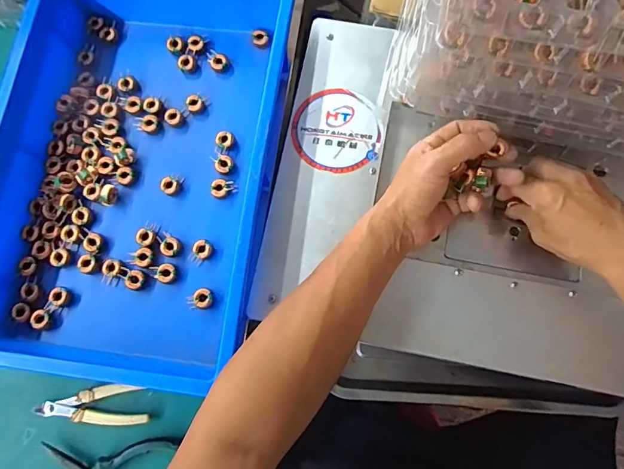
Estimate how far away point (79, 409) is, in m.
0.445
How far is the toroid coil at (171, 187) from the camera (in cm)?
49.6
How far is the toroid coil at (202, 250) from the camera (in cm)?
47.6
